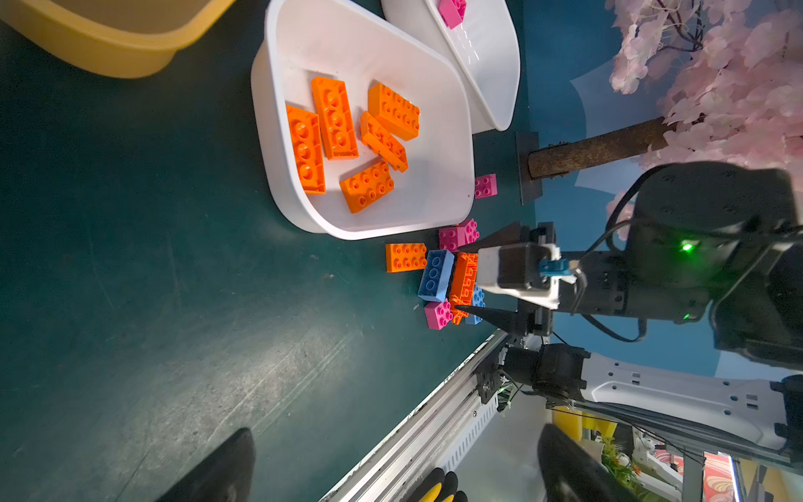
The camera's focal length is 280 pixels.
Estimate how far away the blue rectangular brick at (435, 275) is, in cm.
35.9
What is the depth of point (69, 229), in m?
0.156
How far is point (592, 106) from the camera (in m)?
0.605
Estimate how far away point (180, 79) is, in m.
0.189
